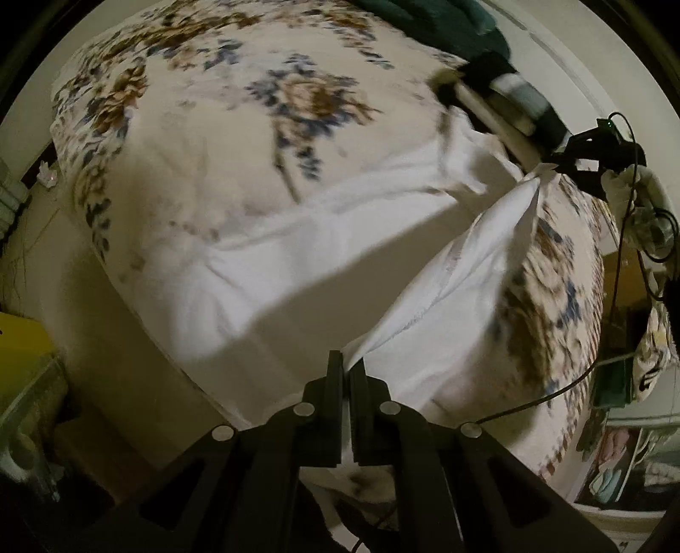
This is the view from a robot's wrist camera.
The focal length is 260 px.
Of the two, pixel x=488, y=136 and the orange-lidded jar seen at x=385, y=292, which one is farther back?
I'd need a view that shows the orange-lidded jar, and this one doesn't.
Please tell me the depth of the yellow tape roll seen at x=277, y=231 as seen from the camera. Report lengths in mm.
I can't spot any yellow tape roll.
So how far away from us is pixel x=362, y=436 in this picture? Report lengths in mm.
67 mm or so.
